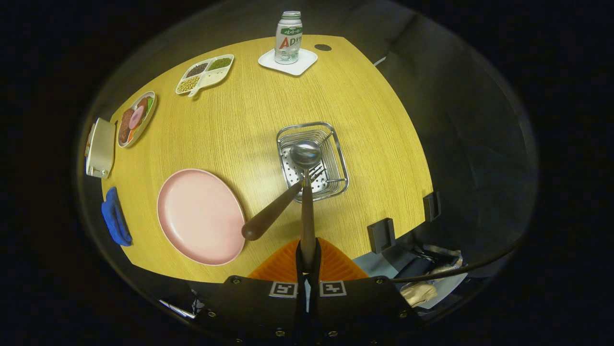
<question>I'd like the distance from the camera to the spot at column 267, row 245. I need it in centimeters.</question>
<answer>25.7 centimetres</answer>
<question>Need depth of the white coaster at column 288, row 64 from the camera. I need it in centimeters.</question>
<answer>31.1 centimetres</answer>
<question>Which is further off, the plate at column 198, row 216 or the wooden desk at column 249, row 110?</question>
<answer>The wooden desk</answer>
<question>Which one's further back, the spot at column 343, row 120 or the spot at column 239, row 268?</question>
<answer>The spot at column 343, row 120</answer>
